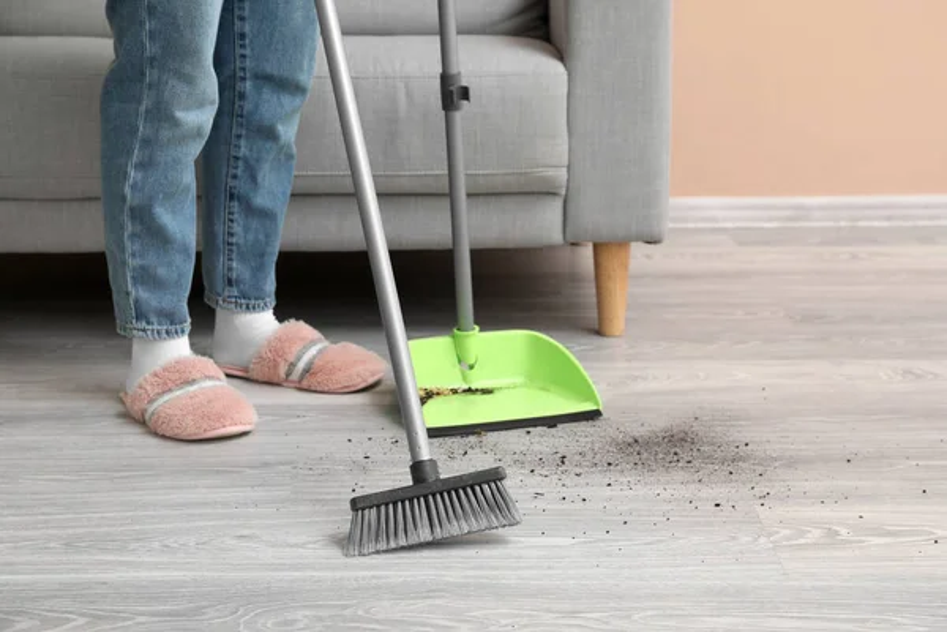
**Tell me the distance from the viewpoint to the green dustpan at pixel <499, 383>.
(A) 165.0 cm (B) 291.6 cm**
(B)

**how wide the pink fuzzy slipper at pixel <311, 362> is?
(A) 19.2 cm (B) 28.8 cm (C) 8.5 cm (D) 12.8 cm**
(C)

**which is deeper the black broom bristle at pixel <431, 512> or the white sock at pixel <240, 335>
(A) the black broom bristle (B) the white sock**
(B)

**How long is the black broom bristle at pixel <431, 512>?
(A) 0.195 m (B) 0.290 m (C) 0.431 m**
(A)

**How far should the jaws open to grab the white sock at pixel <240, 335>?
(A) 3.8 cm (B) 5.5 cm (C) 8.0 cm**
(C)

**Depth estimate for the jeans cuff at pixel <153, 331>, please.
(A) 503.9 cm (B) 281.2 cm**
(B)

